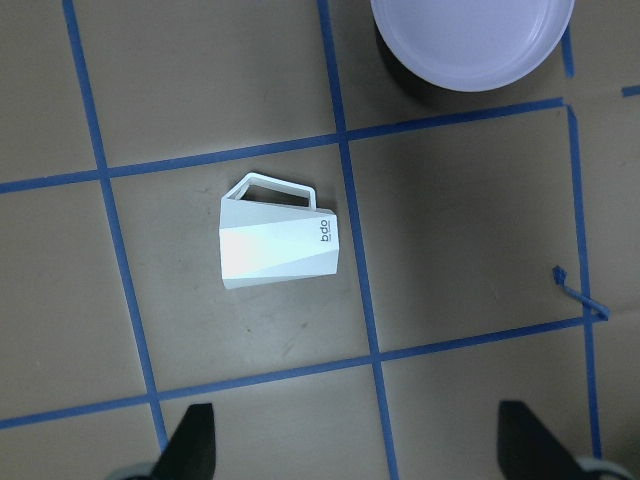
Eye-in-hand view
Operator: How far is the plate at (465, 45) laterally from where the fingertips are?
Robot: Right 129 mm
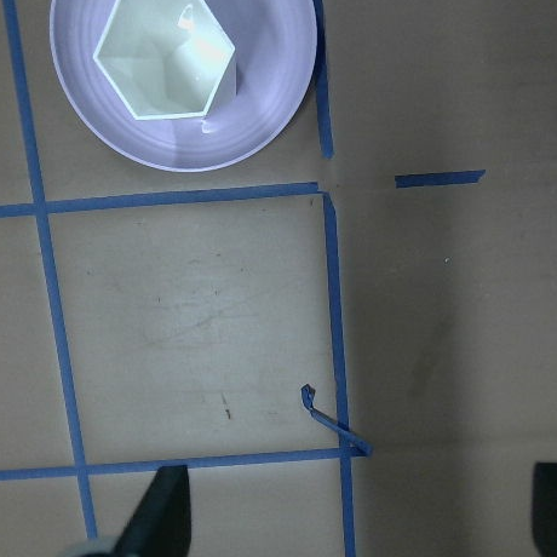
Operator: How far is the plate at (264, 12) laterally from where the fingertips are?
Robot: Left 56 mm
